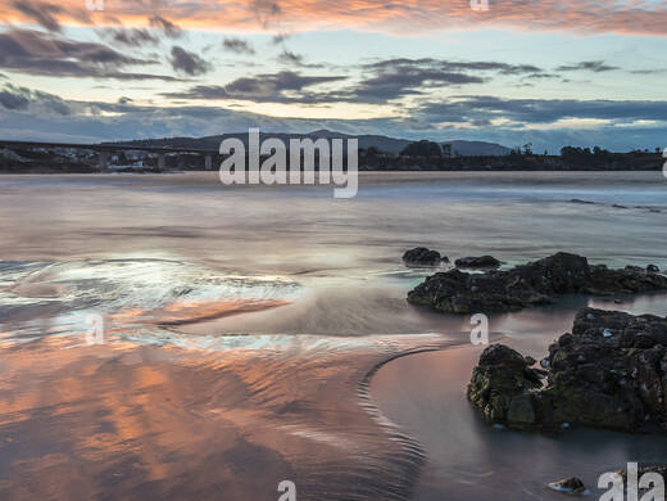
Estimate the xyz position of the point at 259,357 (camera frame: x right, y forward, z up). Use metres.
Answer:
(-0.99, 8.89, -1.38)

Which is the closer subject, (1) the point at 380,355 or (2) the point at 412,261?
(1) the point at 380,355

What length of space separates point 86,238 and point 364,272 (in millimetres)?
12561

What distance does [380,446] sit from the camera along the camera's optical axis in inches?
241

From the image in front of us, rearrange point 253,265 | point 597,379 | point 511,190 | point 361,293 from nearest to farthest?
1. point 597,379
2. point 361,293
3. point 253,265
4. point 511,190

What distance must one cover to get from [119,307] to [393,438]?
7.04 metres

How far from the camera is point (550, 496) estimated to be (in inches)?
206

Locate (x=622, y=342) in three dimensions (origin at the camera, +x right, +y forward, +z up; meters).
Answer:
(3.21, 7.93, -1.01)

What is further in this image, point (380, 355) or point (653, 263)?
point (653, 263)

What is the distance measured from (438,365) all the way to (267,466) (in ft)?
12.2

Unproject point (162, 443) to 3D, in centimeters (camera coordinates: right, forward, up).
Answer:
(-151, 591, -167)

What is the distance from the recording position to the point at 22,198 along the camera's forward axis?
51862mm

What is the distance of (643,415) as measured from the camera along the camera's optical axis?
6.78 metres

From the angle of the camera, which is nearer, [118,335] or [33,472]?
[33,472]

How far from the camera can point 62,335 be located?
9575mm

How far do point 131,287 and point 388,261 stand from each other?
7.80 m

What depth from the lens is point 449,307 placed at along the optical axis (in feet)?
39.8

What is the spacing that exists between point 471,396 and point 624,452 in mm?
1600

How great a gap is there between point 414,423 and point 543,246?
20075 mm

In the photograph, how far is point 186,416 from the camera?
6.63m

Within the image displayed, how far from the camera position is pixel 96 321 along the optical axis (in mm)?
10600

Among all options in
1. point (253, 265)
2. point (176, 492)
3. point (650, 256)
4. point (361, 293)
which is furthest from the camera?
point (650, 256)

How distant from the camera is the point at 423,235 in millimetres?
28220
